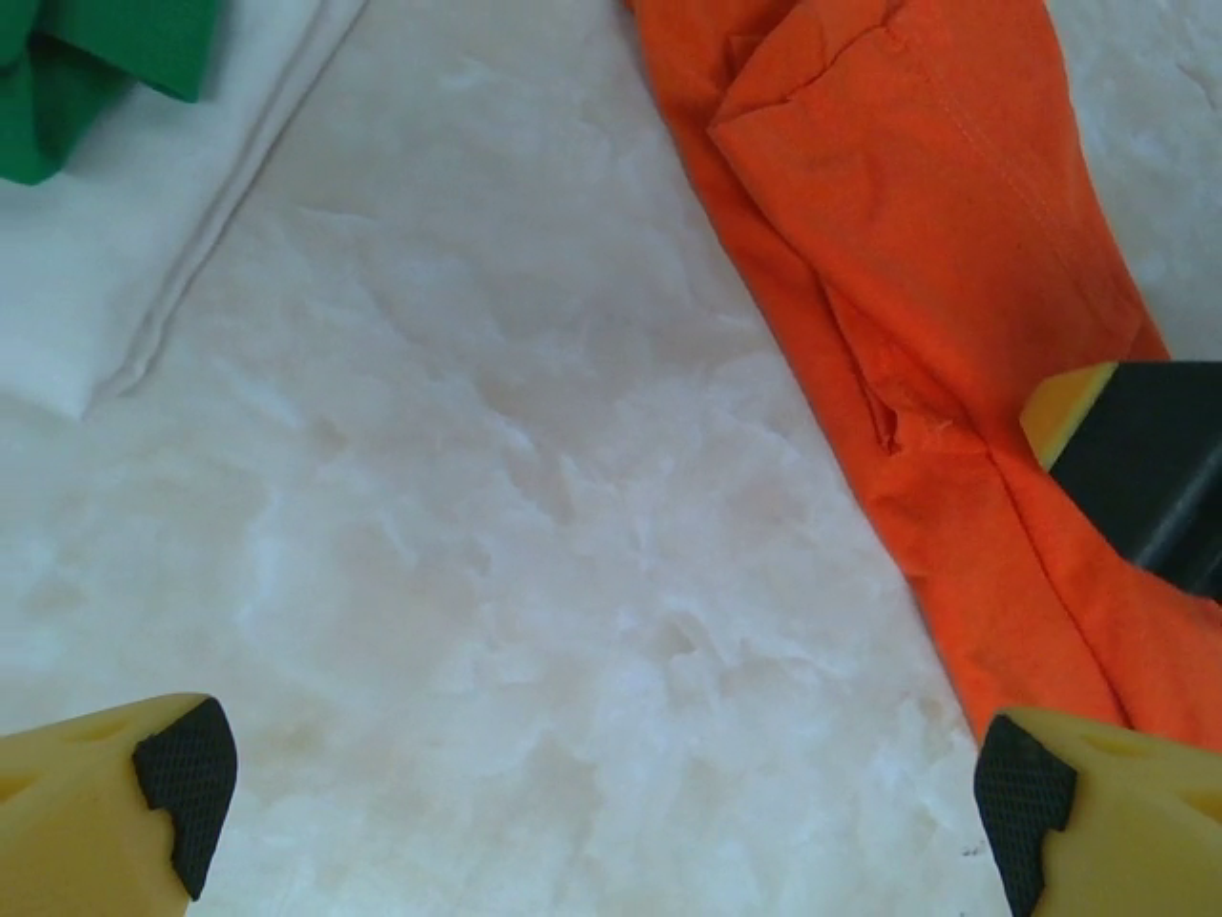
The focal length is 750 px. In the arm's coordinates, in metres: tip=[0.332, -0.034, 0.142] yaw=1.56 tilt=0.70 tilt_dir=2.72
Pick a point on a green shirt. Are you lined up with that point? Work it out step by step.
Green shirt: pixel (107, 58)
Going straight down, the gripper lands at: (460, 658)
Gap right in the image ≈ -0.094 m
Gap up in the image ≈ 0.141 m
Image right, in the arm's axes = (cos(yaw), sin(yaw)) = (cos(1.56), sin(1.56)) = (0.011, 1.000)
Image up, in the arm's axes = (-sin(yaw), cos(yaw)) = (-1.000, 0.011)
Move = gap right × image right + gap up × image up = -0.094 × (0.011, 1.000) + 0.141 × (-1.000, 0.011) = (-0.142, -0.092) m
Target = tip + move = (0.332, -0.034) + (-0.142, -0.092) = (0.190, -0.126) m
Distance to move = √((-0.142)² + (-0.092)²) = 0.169 m
Lined up (within 0.02 m)? 0.169 ≥ 0.02, so no
